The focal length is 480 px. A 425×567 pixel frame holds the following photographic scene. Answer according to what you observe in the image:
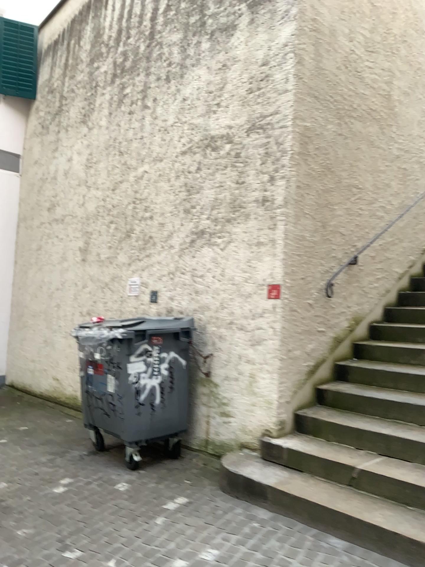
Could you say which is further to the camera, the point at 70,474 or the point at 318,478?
the point at 70,474

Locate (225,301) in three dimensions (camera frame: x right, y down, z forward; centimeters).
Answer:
(12, 18, 444)

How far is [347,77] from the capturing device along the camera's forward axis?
459cm

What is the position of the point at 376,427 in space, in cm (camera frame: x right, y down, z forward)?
(120, 108, 352)

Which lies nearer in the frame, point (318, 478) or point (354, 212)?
point (318, 478)

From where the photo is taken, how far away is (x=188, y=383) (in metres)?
4.64

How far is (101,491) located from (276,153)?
10.3ft

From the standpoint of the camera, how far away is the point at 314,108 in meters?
4.30

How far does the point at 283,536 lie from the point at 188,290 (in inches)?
101

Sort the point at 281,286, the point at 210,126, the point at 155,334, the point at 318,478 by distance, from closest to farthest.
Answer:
the point at 318,478, the point at 281,286, the point at 155,334, the point at 210,126

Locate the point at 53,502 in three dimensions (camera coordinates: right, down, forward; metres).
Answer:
(-1.20, 1.66, 3.57)

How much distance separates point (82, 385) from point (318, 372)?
7.63 ft

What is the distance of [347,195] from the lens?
4.63 m

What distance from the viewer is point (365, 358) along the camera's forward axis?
4.55 meters

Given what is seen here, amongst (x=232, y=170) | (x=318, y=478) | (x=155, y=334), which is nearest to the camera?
(x=318, y=478)

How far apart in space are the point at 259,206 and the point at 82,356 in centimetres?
229

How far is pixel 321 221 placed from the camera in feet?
14.2

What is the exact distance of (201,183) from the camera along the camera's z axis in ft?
16.0

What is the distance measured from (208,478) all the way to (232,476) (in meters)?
0.26

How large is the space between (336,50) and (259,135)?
1.16 metres

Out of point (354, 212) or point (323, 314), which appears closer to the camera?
point (323, 314)

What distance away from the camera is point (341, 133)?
14.9 ft

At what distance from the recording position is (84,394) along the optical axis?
186 inches
